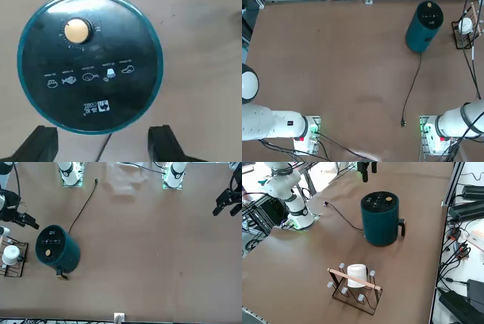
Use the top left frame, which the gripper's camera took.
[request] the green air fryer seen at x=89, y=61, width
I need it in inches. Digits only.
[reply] 8.2
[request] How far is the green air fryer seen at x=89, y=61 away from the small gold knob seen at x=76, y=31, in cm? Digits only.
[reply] 4.8
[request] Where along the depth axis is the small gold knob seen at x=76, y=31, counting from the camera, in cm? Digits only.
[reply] 27.1
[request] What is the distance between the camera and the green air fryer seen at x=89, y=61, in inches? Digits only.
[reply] 11.7
